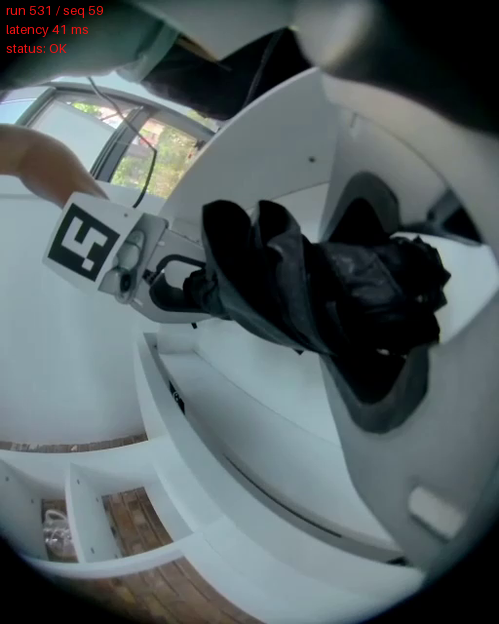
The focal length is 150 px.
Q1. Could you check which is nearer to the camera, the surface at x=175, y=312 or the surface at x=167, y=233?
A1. The surface at x=167, y=233 sits closer.

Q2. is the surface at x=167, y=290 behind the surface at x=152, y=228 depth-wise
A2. Yep.

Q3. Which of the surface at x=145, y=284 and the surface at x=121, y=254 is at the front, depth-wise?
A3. The surface at x=121, y=254.

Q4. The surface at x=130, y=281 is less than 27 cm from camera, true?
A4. Yep.

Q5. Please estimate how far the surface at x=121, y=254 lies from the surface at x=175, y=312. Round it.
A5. Roughly 9 cm in a straight line.

